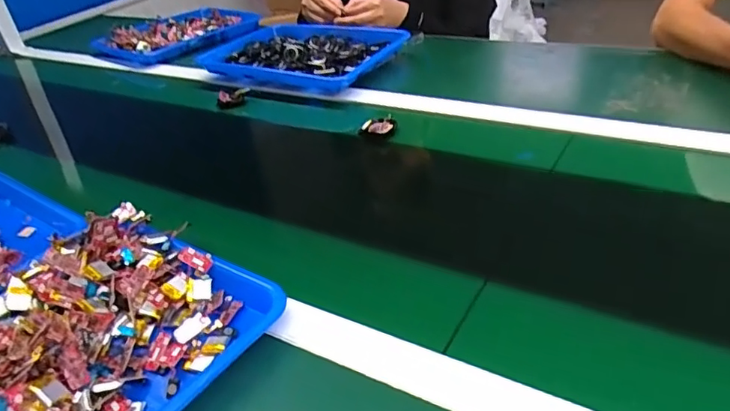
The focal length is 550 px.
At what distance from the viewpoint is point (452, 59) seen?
0.994 metres

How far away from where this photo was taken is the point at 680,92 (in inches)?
29.06

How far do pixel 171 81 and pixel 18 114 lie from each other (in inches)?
20.06

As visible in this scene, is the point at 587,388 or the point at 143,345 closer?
the point at 143,345

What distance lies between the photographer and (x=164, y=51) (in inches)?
42.99

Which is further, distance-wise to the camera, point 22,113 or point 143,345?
point 22,113

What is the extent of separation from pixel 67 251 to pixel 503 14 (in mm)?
1394

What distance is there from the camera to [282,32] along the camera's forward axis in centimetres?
105.5

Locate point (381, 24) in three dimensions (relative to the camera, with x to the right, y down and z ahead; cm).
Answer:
(3.1, -32.8, 99.3)

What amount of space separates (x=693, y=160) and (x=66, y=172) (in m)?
1.399

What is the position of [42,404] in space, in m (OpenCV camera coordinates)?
(-0.217, 0.134, 0.369)

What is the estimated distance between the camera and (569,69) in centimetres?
87.8

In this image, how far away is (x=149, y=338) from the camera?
453 millimetres

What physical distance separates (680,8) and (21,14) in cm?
137.5

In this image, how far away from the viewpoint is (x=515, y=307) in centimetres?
83.6

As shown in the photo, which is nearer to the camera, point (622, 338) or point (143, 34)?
point (622, 338)

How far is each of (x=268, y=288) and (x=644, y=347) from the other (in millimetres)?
621

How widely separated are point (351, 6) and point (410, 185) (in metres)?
0.445

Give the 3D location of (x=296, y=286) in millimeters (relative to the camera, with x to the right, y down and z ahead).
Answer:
(-115, 135, 920)

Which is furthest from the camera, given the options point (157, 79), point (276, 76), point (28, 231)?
point (157, 79)

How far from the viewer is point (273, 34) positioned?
1045 mm

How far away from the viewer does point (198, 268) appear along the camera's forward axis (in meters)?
0.485

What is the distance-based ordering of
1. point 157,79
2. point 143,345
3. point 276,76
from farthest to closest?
point 157,79 → point 276,76 → point 143,345
